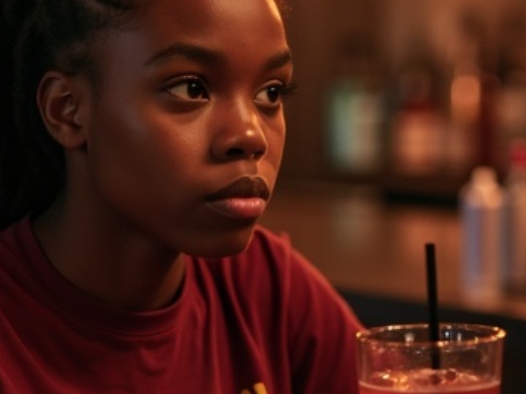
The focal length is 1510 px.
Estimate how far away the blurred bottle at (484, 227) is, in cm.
271.3
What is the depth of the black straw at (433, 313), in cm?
118.4
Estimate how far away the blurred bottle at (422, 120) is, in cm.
412.9
